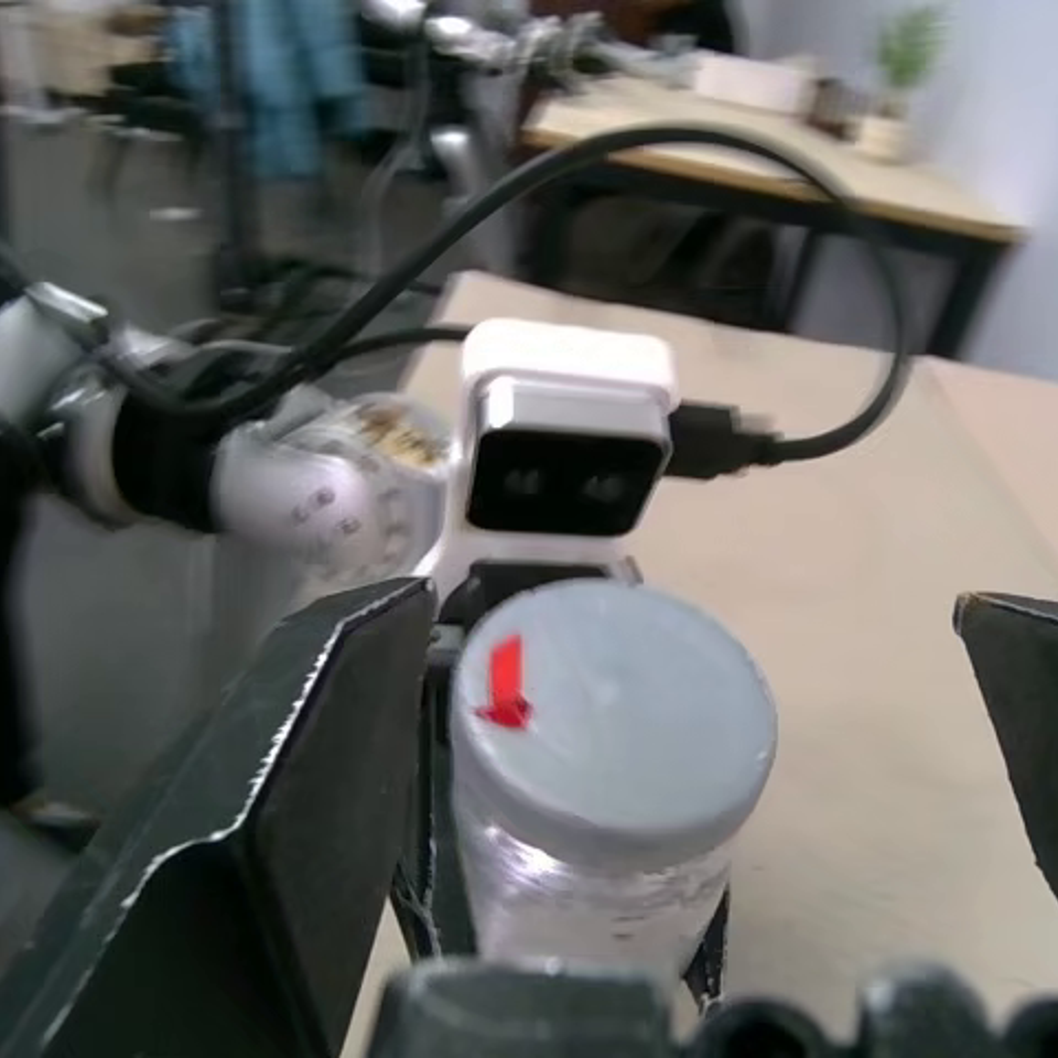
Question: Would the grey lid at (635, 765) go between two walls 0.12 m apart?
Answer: Yep.

